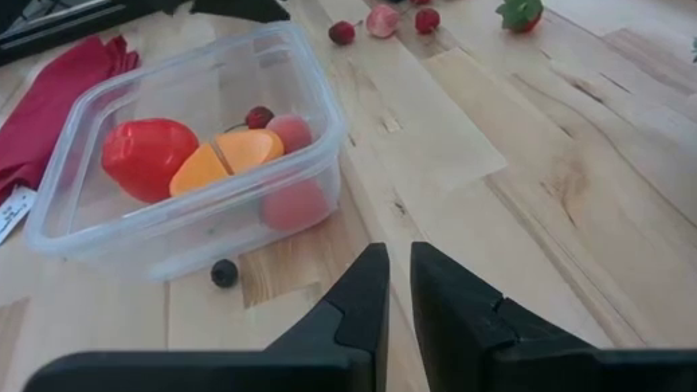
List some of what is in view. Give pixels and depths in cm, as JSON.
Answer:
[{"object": "dark berry", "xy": [224, 273], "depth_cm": 25.0}, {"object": "red pepper", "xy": [148, 157], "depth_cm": 27.9}]

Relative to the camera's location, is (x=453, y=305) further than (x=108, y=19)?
No

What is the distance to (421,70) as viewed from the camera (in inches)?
14.21

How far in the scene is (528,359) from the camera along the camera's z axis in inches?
2.07

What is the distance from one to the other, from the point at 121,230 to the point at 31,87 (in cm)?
40.9

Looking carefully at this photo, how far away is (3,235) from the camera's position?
13.24 inches

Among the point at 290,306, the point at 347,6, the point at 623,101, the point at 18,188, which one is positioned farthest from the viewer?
the point at 347,6

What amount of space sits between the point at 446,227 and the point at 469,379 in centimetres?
18.0

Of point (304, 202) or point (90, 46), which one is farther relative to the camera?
point (90, 46)

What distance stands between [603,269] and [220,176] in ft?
0.716

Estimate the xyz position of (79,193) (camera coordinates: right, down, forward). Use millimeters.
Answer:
(-157, -1, 256)

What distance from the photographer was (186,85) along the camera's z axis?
0.329 meters

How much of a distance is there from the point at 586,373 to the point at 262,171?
0.186 m

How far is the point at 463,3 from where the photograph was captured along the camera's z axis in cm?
42.7

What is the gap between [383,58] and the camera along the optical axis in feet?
1.278

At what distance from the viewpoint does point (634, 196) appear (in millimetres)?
230

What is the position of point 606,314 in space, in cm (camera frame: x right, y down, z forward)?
(11.5, 5.3, 19.2)

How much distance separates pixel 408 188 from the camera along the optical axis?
0.273 metres
